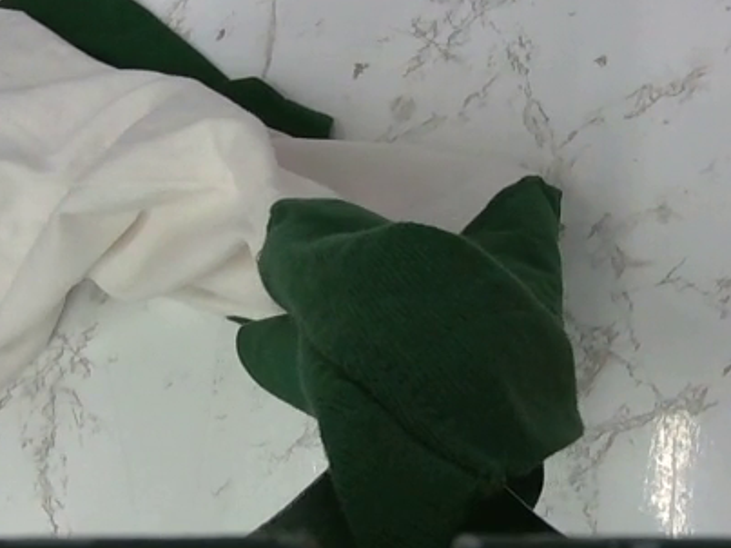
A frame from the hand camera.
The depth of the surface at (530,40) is 34 cm.
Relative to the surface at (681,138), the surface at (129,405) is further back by 8 cm.
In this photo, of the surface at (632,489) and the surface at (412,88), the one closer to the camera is the surface at (632,489).
